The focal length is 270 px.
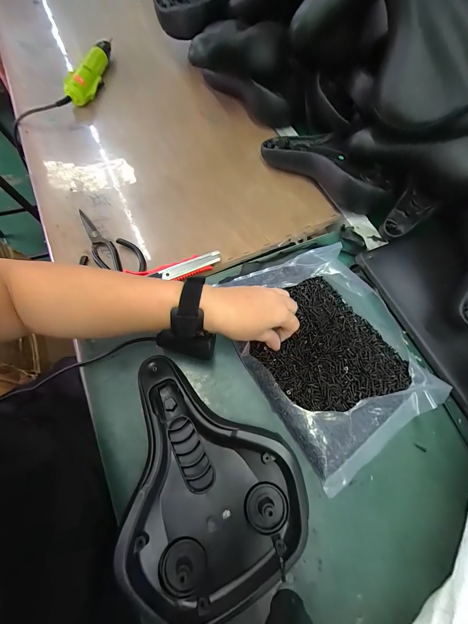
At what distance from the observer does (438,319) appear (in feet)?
1.319

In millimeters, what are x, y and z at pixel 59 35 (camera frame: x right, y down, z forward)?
(-1078, -1711, 1660)

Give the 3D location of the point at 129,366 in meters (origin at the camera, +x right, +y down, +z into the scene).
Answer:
(-0.147, 0.077, 0.377)

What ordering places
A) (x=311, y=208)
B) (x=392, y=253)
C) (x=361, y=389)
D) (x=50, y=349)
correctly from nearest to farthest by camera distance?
(x=361, y=389), (x=392, y=253), (x=311, y=208), (x=50, y=349)

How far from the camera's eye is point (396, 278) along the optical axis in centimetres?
43.2

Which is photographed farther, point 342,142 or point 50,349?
point 50,349

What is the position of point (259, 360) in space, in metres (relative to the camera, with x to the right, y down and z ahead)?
(0.035, 0.066, 0.366)

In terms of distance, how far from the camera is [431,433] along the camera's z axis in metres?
0.357

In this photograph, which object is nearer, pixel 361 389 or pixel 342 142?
pixel 361 389

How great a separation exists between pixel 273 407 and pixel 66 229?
0.433 meters

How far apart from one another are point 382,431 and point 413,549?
121mm

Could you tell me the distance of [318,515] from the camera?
31.8 centimetres

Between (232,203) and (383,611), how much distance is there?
599mm

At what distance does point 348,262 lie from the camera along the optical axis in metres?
0.466

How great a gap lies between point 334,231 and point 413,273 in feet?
0.481

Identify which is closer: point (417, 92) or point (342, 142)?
point (417, 92)

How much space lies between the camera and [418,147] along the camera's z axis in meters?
0.448

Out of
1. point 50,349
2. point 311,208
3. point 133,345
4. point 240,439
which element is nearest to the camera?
point 240,439

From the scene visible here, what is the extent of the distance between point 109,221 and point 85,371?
24.9cm

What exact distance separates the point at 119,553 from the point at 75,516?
8.3 cm

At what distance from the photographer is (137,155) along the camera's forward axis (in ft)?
1.967

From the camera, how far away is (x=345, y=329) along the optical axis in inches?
15.32

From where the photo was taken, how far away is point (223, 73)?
1.805ft
